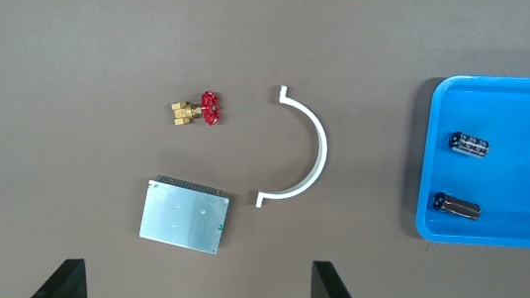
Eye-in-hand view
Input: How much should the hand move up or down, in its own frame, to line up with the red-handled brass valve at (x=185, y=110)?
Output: In the gripper's own frame, the red-handled brass valve at (x=185, y=110)'s up/down displacement from the approach line is 65 mm up.
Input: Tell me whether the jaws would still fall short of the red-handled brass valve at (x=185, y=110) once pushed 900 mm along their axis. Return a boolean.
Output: False
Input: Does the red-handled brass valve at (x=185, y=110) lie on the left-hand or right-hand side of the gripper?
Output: To center on the red-handled brass valve at (x=185, y=110), the arm must translate left.
